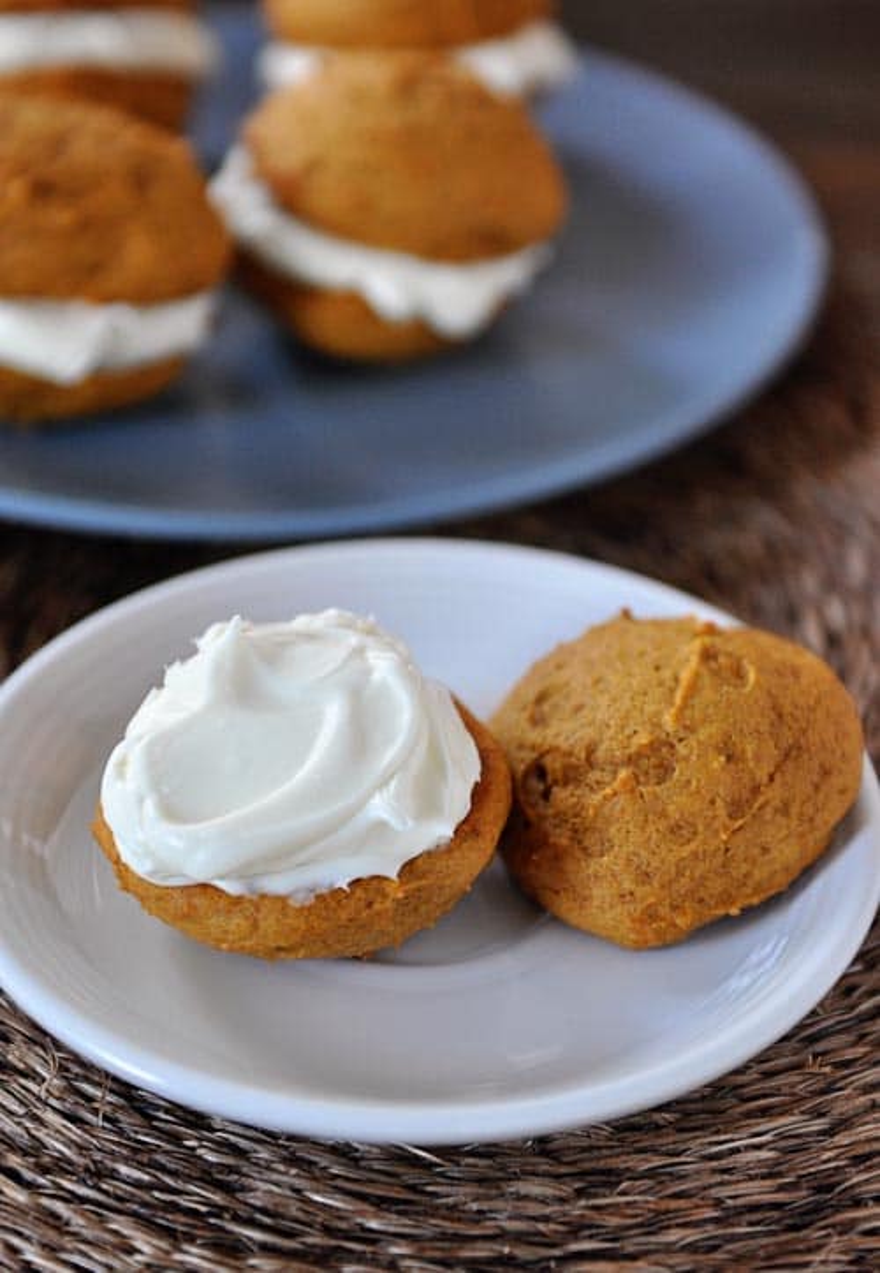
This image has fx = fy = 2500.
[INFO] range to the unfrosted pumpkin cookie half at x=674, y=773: 15.7 inches
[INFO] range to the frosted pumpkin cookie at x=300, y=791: 14.8 inches
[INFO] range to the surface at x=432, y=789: 15.2 inches
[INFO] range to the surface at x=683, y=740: 15.8 inches
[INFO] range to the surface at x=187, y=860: 14.7 inches
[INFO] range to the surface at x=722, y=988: 15.4 inches
